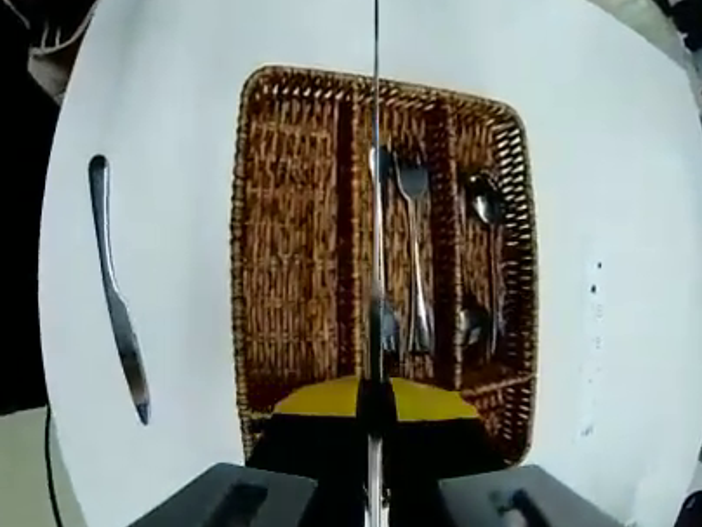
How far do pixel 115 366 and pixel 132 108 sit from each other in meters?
0.22

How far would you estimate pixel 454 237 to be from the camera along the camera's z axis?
0.29 metres

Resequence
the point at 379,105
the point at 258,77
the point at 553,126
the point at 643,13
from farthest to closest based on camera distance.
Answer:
the point at 643,13 → the point at 553,126 → the point at 379,105 → the point at 258,77

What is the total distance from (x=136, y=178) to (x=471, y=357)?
337 mm

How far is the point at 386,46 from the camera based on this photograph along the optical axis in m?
0.33

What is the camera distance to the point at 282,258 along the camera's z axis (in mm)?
290

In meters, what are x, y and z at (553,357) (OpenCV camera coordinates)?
(0.229, 0.114, 0.367)

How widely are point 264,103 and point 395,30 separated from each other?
0.17m

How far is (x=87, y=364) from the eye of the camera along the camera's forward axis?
0.25 m

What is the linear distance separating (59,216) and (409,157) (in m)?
0.32

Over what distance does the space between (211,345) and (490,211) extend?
0.902 ft

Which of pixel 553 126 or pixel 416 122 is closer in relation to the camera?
pixel 416 122

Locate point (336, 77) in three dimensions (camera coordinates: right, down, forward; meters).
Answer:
(-0.013, -0.143, 0.259)

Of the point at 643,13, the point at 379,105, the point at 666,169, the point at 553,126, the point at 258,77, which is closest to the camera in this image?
the point at 258,77

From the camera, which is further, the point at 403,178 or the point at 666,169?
the point at 666,169

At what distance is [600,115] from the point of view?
415 millimetres

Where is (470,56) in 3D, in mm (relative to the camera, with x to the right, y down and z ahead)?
(135, -233, 353)

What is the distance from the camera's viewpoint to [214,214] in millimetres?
281

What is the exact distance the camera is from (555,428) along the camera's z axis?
0.37 meters

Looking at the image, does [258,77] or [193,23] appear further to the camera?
[193,23]

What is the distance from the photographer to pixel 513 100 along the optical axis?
366 mm

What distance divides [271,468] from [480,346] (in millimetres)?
293

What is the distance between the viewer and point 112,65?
0.831ft
